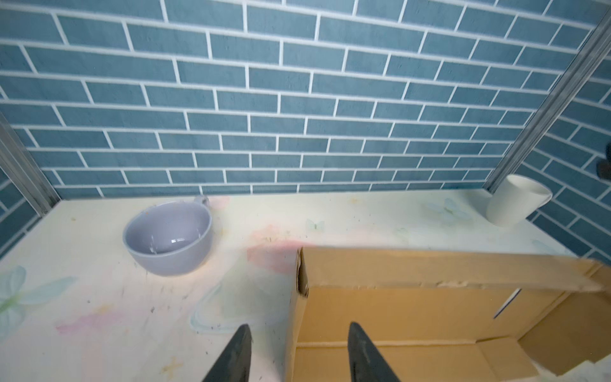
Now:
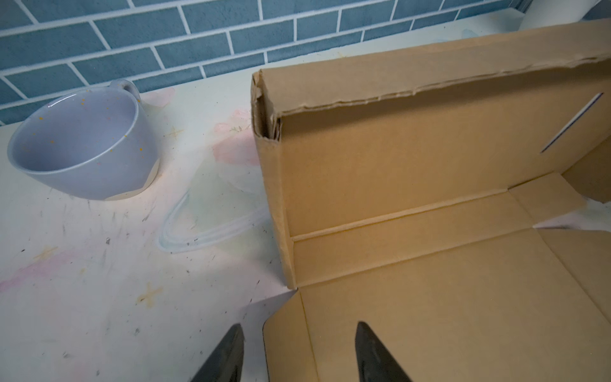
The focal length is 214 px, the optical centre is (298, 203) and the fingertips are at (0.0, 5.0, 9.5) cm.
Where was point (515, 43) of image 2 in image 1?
[440, 260]
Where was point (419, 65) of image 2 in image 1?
[384, 266]
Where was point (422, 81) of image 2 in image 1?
[382, 280]
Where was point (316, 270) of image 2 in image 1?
[309, 378]
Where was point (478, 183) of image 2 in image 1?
[448, 332]
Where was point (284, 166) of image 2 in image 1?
[306, 309]
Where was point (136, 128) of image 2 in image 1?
[206, 234]
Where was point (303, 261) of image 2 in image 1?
[300, 366]
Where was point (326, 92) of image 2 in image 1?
[332, 276]
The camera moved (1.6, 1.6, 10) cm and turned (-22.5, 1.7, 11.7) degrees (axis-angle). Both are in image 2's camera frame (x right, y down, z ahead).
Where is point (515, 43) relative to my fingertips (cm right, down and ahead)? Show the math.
In image 1: (440, 260)
Lens distortion: small, but non-square pixels can throw off triangulation
Depth by eye: about 11.0 cm
Right of the camera: about 11.1 cm
Down from the camera: about -7.7 cm
From the fingertips = (right, down, depth) - fingertips = (11.1, -7.7, 11.0) - (0.0, 5.0, 9.5) = (11.1, -12.7, 1.5) cm
Between the fingers? no
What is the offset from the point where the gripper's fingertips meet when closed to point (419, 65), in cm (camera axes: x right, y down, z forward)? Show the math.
In image 1: (384, 266)
Lens distortion: small, but non-square pixels can throw off triangulation
Depth by eye: about 10.0 cm
Right of the camera: about 5.6 cm
Down from the camera: about -6.1 cm
From the fingertips = (right, down, depth) - fingertips = (5.6, -6.1, 10.0) - (0.0, 5.0, 9.5) = (5.6, -11.1, 0.5) cm
Between the fingers? no
